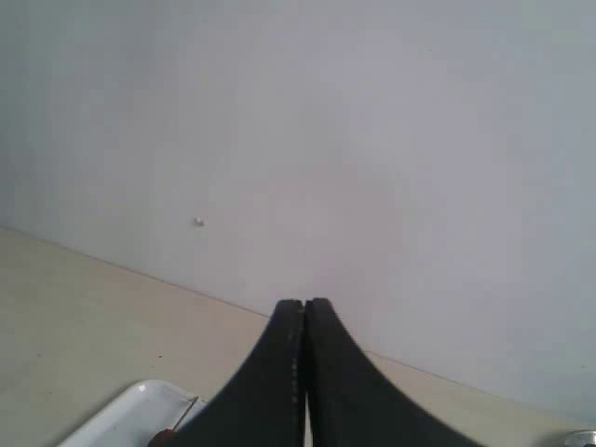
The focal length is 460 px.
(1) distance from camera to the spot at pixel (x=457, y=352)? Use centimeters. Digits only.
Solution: 61.2
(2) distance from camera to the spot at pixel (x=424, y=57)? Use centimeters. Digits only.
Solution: 51.4
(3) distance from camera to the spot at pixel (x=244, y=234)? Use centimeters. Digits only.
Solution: 69.2
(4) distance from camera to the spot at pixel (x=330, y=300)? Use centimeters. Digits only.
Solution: 66.6
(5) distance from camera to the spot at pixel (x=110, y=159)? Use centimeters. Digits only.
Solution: 75.4
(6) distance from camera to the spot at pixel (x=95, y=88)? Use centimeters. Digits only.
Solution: 72.0
